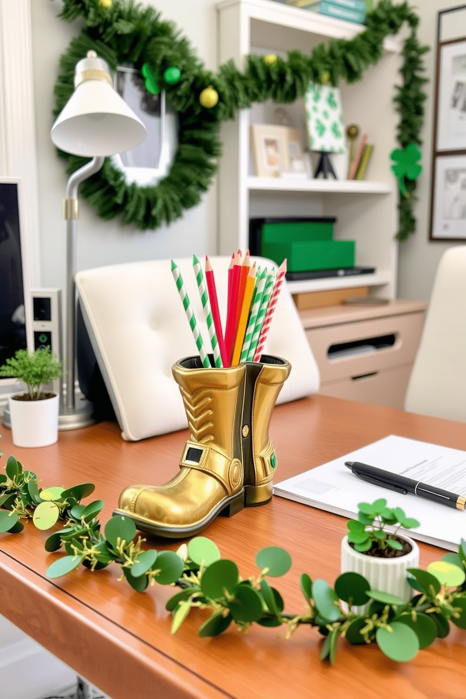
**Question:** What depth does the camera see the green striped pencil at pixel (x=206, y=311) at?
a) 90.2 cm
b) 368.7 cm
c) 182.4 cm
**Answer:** a

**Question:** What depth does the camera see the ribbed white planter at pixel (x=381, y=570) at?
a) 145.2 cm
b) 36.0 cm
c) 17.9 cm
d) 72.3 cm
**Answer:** d

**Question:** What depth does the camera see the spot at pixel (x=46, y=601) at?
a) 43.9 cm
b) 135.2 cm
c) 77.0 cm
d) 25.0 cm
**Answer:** c

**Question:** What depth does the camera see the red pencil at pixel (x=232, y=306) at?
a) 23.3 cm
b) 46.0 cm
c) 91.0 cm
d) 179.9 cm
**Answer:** c

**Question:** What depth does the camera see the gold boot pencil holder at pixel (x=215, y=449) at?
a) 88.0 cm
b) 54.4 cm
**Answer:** a

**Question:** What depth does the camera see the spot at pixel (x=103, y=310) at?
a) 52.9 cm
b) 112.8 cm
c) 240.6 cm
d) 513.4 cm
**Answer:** b

